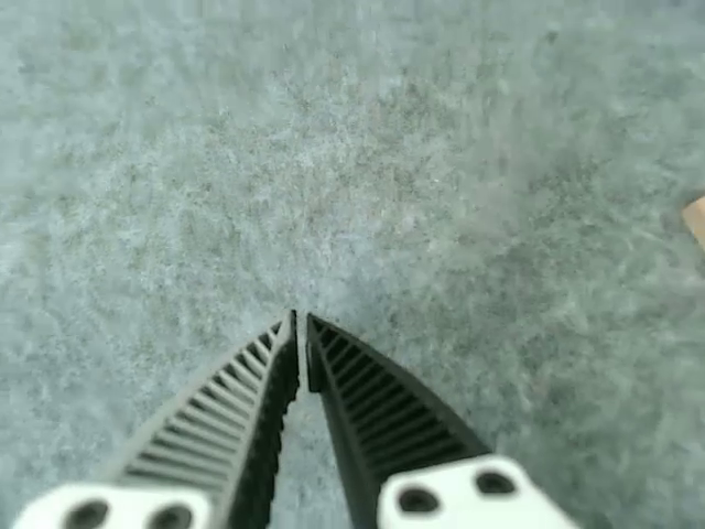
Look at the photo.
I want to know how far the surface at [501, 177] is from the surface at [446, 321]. 6 cm.
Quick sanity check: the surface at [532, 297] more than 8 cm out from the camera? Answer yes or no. Yes.
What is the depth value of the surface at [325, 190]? 18 cm.
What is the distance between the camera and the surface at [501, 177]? 18 cm.
